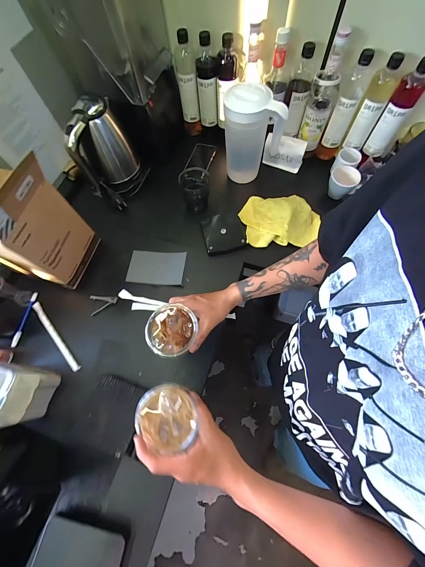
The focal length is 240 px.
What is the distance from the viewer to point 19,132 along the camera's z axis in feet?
2.04

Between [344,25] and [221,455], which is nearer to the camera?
[221,455]

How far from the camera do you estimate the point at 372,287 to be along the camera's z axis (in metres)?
0.24

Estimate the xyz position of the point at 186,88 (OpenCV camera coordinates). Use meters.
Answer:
(-0.081, -0.597, 0.730)

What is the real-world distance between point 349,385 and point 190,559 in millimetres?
1537

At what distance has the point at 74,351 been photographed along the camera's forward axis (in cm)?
61.6

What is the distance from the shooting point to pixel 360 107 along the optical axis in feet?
2.22

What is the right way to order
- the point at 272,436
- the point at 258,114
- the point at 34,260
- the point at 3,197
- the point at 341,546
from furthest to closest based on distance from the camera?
the point at 272,436 > the point at 258,114 > the point at 34,260 > the point at 3,197 > the point at 341,546

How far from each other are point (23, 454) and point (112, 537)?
9.97 inches

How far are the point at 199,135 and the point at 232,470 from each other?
0.96 meters

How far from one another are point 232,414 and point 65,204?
1323mm

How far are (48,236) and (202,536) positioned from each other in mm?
1527

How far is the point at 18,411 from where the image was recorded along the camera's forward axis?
494 millimetres

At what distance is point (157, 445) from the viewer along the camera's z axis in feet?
1.21

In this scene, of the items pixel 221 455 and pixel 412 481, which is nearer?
pixel 412 481

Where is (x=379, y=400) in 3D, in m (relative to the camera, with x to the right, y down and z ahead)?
(0.152, 0.106, 0.218)

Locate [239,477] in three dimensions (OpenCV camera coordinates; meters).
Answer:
(0.038, 0.276, 0.340)

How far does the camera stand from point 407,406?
0.19 meters

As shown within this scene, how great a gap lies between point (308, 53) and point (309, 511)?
3.130ft

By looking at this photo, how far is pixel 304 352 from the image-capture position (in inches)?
14.88

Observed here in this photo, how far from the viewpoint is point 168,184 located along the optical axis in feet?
2.80

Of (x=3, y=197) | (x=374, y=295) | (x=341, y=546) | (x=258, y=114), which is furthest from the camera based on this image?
(x=258, y=114)

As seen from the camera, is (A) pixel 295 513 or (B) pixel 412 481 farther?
(A) pixel 295 513
